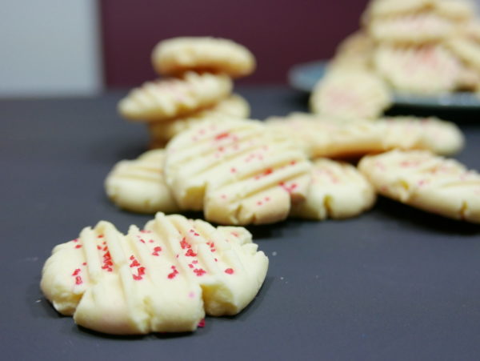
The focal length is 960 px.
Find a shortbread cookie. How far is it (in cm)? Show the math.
Pixel: (154, 275)
Endpoints: (42, 285), (267, 266)
Apparent size = sqrt((267 - 42)^2 + (285 - 266)^2) = 226 px
True size: about 6.7 cm
Depth = focal length * true size / apparent size = 960 * 6.7 / 226 = 28.5 cm
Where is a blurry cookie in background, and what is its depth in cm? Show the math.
Pixel: (174, 97)
Endpoints: (118, 110), (231, 83)
Apparent size = sqrt((231 - 118)^2 + (110 - 83)^2) = 116 px
True size: about 4.7 cm
Depth = focal length * true size / apparent size = 960 * 4.7 / 116 = 38.9 cm
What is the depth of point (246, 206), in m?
0.325
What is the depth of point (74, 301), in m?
0.284
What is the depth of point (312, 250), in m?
0.323
